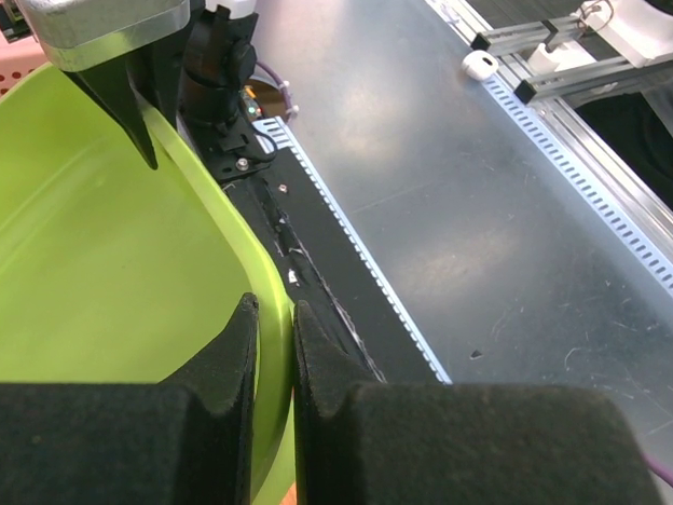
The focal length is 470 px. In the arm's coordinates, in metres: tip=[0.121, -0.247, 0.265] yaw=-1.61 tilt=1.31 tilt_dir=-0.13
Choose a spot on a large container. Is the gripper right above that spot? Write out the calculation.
Large container: pixel (59, 264)
Going straight down, the gripper lands at: (177, 398)
Gap right in the picture ≈ -0.083 m
Gap up in the picture ≈ 0.044 m
Picture right, in the arm's axes = (cos(yaw), sin(yaw)) = (cos(-1.61), sin(-1.61)) = (-0.039, -0.999)
Picture up, in the arm's axes = (-sin(yaw), cos(yaw)) = (0.999, -0.039)
Move = gap right × picture right + gap up × picture up = -0.083 × (-0.039, -0.999) + 0.044 × (0.999, -0.039) = (0.047, 0.081) m
Target = tip + move = (0.121, -0.247) + (0.047, 0.081) = (0.168, -0.166) m
Length of the move = √(0.047² + 0.081²) = 0.094 m
Lined up (within 0.02 m)? 0.094 ≥ 0.02, so no
